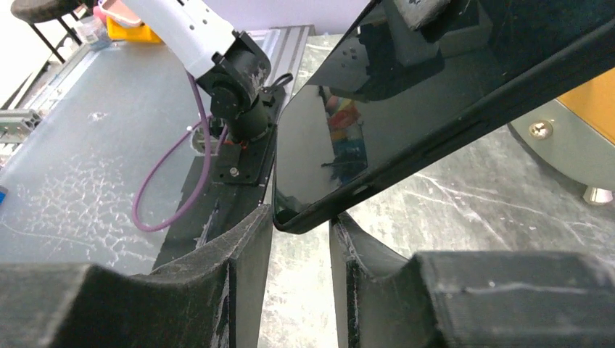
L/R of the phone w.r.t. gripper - Right
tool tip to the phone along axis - 0.007m
